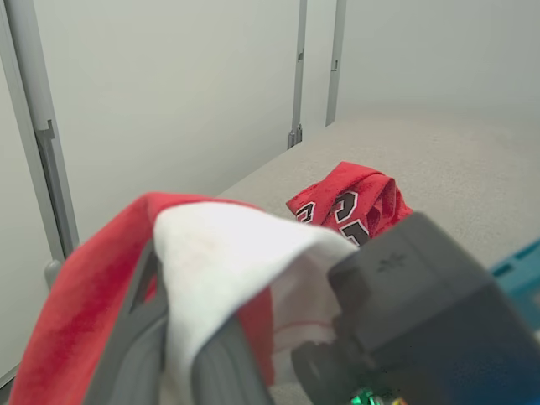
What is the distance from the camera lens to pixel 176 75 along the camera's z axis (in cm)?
94.2

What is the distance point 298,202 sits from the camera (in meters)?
0.543

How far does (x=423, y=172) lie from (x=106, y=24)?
639mm

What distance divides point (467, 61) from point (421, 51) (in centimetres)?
13.1

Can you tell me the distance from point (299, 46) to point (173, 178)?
0.768 metres

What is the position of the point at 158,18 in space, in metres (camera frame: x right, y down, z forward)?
(-0.234, -0.390, 0.845)

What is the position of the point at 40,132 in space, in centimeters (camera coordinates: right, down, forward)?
(-39.4, -12.5, 65.0)

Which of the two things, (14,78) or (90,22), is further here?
(90,22)

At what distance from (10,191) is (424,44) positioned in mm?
1231

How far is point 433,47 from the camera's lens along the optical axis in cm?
133.3

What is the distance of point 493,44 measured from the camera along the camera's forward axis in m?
1.254

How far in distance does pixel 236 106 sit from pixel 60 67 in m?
0.623

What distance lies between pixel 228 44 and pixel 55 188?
0.633 metres

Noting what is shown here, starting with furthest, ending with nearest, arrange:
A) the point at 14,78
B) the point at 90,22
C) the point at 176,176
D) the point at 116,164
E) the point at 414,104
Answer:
the point at 414,104
the point at 176,176
the point at 116,164
the point at 90,22
the point at 14,78

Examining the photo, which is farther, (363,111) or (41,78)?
(363,111)

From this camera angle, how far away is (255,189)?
2.467 feet

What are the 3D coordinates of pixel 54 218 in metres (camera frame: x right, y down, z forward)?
(-0.408, 0.029, 0.718)

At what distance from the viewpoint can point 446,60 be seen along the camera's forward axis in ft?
4.364

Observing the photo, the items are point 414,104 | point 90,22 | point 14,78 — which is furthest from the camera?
point 414,104

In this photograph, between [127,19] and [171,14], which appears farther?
[171,14]

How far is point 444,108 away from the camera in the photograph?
1273 millimetres

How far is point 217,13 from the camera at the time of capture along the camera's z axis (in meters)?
1.034

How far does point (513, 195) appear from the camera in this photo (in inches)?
28.60
